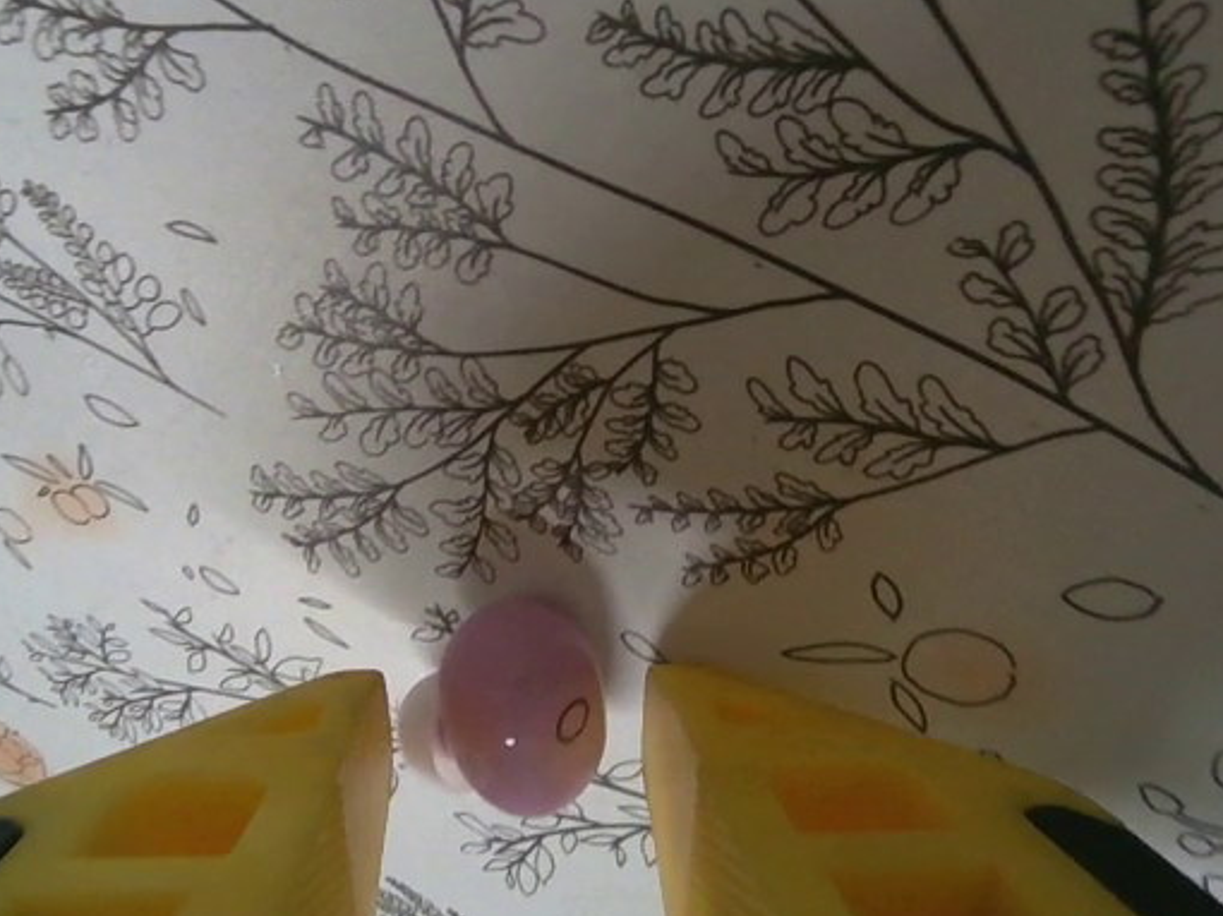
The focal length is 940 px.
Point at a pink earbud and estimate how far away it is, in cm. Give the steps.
Position in the image: (521, 737)
Edge pixels: (519, 595), (519, 816)
Apparent size = 816 − 595 = 221 px
Physical size ≈ 2.0 cm
Distance from the camera = focal length × physical size / apparent size = 940 × 2.0 / 221 = 8.5 cm
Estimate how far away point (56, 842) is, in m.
0.06
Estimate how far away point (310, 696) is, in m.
0.08
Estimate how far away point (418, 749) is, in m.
0.11
